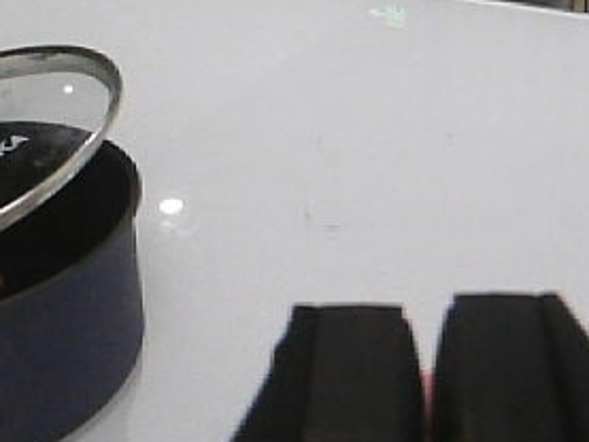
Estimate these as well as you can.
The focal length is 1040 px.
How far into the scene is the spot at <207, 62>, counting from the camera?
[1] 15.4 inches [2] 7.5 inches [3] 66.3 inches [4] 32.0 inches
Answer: [4]
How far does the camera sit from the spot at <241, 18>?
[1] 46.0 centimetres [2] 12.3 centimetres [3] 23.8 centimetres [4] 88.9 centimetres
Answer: [4]
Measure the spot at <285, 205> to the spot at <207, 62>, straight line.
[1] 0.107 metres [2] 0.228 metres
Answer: [2]
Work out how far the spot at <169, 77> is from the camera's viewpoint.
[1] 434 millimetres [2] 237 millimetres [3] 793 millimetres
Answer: [3]
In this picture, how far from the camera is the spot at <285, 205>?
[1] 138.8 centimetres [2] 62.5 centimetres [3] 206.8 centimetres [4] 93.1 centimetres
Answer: [2]
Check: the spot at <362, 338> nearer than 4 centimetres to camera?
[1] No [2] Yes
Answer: [1]
